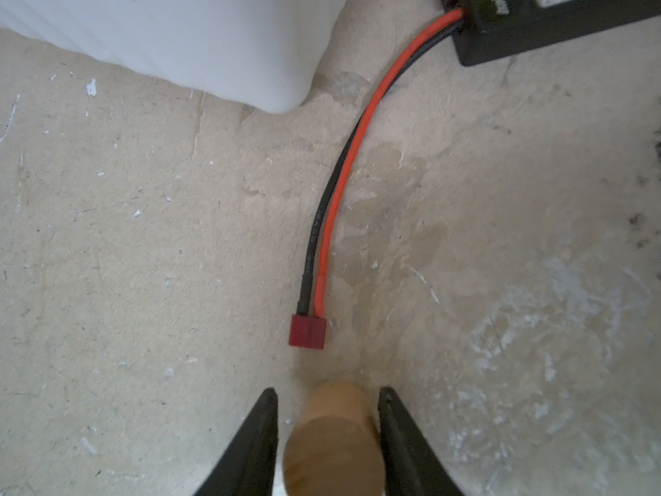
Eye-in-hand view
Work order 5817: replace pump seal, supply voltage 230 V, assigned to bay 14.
Q1. As seen in the photo, which lies farther from the camera: the red plug near 307,331 or the surface at 108,146?
A1. The surface at 108,146.

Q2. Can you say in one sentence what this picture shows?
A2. It shows a red connector with red and black wires on a scuffed beige surface, seen from above a gripper and a tan rounded object.

Q3. quick q: the surface at 552,430 under 20 cm from the cam?
A3. Yes.

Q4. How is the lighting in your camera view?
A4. The light is soft and rather dim, with no harsh shadows.

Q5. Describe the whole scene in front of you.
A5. A red connector on a pair of red and black wires lies on a worn, beige floor-like surface, with the wires leading to a black object at the top right. A smooth white object sits at the top left. At the bottom, two dark gripper fingers are on either side of a rounded, tan object.

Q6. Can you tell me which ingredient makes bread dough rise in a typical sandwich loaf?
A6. Yeast

Q7. Checking: how far is the surface at 552,430 from the red plug near 307,331?
A7. 9.5 cm.

Q8. Range to the surface at 115,458?
A8. 11.2 cm.

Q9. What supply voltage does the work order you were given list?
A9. 230 V

